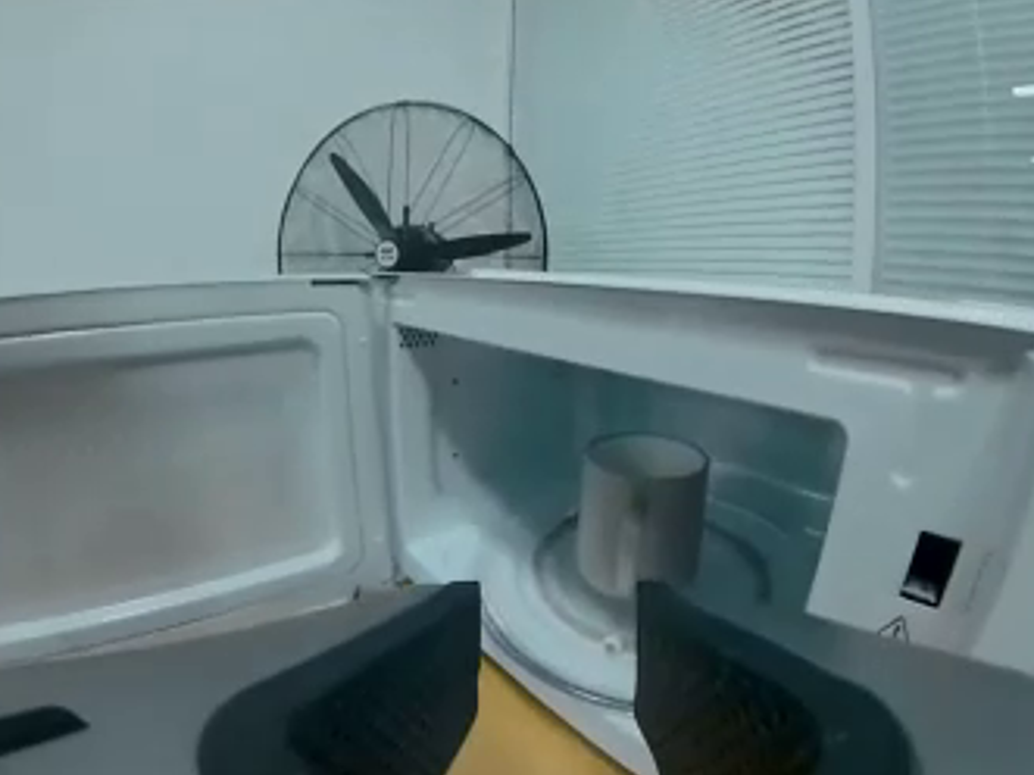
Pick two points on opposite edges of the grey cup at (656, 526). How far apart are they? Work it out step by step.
Real span ≈ 7.5 cm
Opposite edges: (580, 517), (701, 532)
Apparent span = √((701 − 580)² + (532 − 517)²) = 122 px
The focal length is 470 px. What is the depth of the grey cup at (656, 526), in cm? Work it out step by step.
Depth = focal length × real span ÷ apparent span = 470 × 7.5 ÷ 122 = 28.9 cm
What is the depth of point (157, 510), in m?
0.234
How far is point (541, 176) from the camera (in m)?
1.323
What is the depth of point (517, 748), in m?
0.224
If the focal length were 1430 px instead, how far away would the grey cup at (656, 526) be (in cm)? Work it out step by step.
Depth = focal length × real span ÷ apparent span = 1430 × 7.5 ÷ 122 = 87.9 cm
